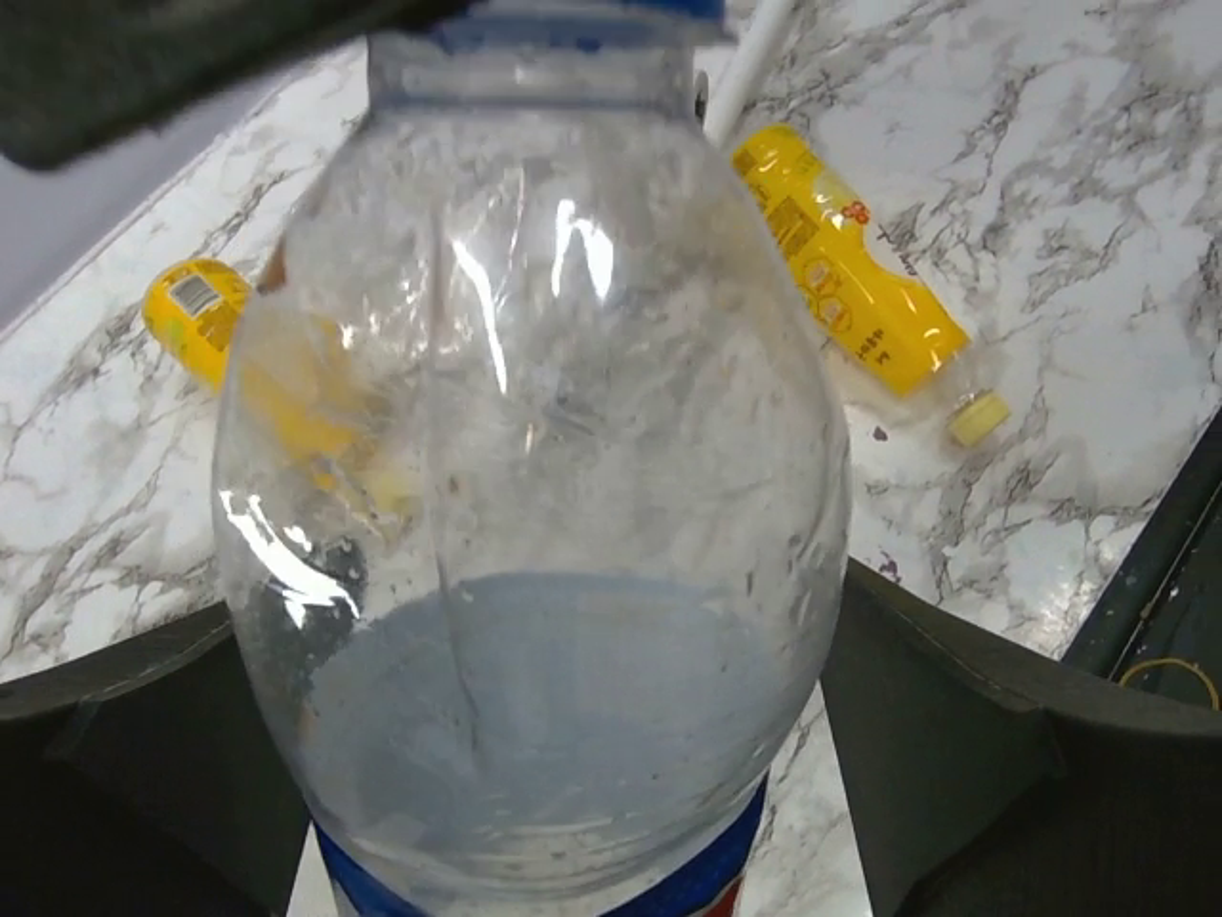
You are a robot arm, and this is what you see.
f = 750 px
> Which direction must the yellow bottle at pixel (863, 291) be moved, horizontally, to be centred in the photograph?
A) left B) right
A
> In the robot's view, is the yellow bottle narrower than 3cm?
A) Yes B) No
B
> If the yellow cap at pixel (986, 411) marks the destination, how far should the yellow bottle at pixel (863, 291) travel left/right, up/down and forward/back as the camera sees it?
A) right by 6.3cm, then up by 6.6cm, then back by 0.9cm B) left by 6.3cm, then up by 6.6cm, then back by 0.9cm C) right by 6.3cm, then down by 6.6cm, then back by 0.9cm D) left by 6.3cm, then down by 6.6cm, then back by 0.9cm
C
